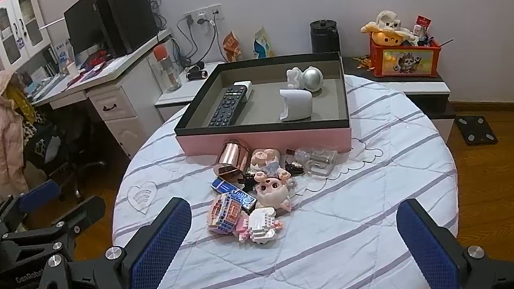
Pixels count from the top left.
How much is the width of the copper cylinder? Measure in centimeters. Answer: 4.5 cm
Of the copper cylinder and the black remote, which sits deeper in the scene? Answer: The black remote is deeper.
